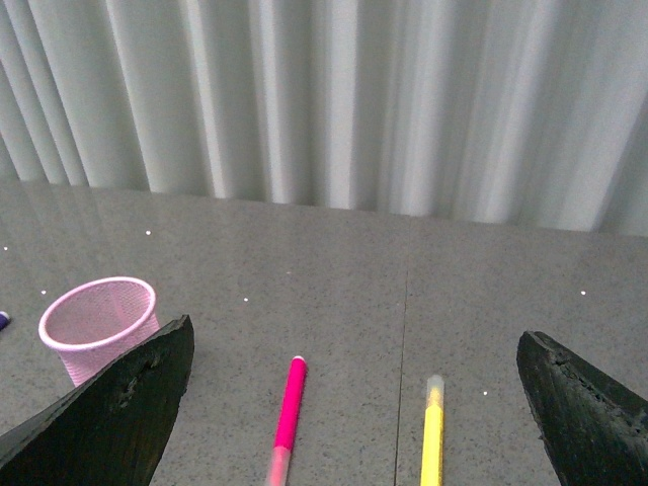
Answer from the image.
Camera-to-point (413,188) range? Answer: 0.679 metres
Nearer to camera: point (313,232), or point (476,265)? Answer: Point (476,265)
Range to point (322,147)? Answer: 0.691 metres
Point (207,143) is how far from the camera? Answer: 0.729 metres
